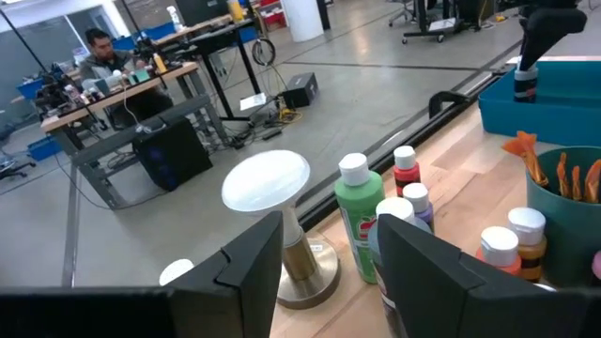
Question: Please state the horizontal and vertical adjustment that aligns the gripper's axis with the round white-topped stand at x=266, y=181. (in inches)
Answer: 1.9 inches left and 2.2 inches down.

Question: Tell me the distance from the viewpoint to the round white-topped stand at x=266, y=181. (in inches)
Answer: 11.9 inches.

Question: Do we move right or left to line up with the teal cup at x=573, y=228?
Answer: Right.

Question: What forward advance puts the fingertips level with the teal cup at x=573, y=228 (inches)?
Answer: 4.8 inches.

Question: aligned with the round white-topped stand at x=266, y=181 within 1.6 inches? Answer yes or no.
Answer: No.

